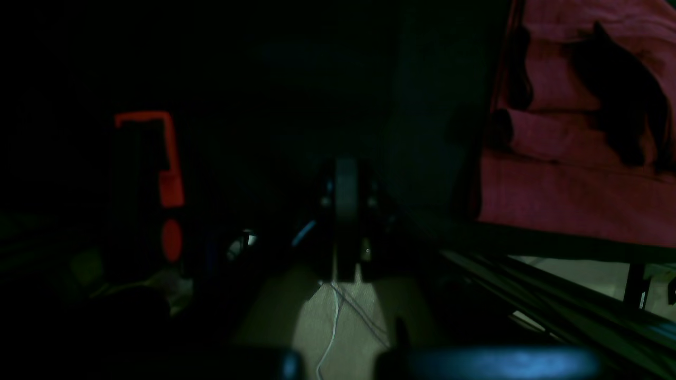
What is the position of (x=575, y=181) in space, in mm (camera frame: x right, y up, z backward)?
(173, 9, -212)

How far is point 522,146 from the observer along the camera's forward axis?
0.614 ft

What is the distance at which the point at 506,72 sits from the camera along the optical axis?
0.654ft

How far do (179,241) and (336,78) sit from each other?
0.14 meters

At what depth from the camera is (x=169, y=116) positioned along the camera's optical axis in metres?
0.17

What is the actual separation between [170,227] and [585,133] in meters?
0.28

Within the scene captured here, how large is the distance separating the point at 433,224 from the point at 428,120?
7.2 centimetres

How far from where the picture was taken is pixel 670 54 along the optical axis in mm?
214

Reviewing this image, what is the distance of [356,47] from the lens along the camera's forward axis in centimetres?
18.5

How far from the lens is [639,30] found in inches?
8.27

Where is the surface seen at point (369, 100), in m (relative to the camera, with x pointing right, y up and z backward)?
(0.017, 0.061, -0.189)

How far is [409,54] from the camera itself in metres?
0.19

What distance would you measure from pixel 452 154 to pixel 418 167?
26mm

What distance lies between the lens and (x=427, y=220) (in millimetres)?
200
